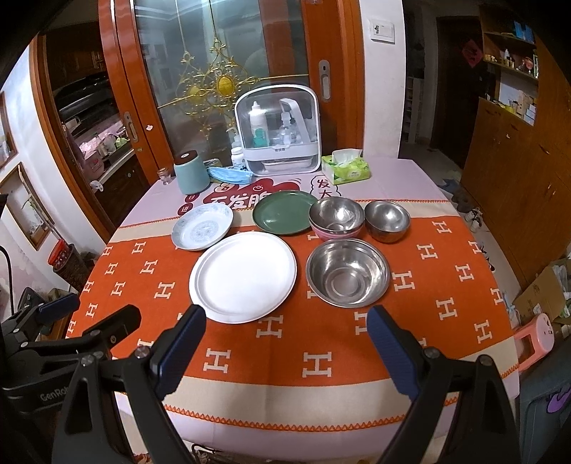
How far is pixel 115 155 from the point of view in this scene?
1.251m

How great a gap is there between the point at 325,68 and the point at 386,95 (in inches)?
9.32

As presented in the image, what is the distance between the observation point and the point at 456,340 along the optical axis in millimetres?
286

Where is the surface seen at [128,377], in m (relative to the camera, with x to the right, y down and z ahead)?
(-0.064, 0.053, 0.059)

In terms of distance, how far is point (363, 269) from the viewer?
407mm

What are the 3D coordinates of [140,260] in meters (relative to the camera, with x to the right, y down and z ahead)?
(-0.412, 0.041, 0.515)

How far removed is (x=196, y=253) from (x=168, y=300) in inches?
5.52

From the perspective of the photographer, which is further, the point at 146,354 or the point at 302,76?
the point at 302,76

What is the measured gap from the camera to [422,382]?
60 mm

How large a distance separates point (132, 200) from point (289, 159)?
1.499 meters

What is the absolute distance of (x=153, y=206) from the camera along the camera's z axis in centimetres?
70.2

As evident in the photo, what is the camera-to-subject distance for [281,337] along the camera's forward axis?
35.3 cm

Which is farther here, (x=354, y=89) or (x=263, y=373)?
(x=354, y=89)

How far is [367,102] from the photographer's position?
2.017ft

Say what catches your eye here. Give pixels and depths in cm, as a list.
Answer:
- green plate (284, 212): 57.0 cm
- small steel bowl (387, 221): 46.7 cm
- pink bowl (337, 235): 42.2 cm
- large steel bowl (347, 272): 42.1 cm
- large white plate (243, 276): 44.6 cm
- blue-patterned dish (202, 228): 56.2 cm

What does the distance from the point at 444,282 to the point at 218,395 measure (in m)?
0.487

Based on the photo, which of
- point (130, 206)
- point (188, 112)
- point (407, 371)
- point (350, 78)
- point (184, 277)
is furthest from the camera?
point (130, 206)

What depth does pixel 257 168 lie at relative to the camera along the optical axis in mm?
706
